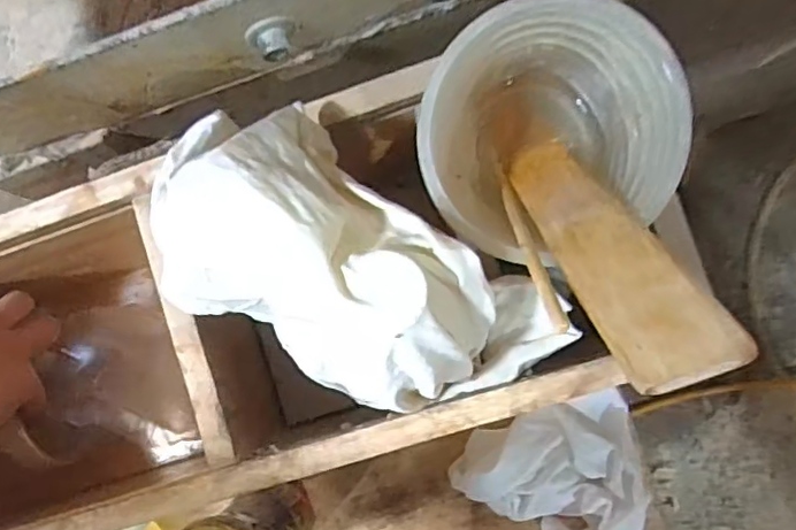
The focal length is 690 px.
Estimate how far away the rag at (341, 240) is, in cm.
32.1
